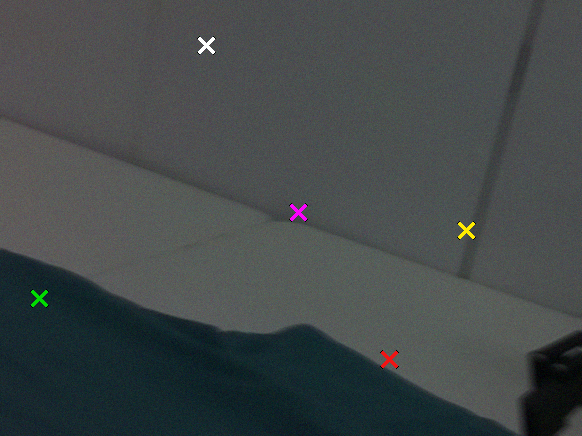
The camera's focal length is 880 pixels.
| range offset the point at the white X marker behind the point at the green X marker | 35 centimeters |
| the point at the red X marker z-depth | 59 centimeters |
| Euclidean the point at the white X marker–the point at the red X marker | 45 centimeters |
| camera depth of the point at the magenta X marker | 88 centimeters |
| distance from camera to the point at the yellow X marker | 81 centimeters |
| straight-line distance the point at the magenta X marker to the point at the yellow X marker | 17 centimeters |
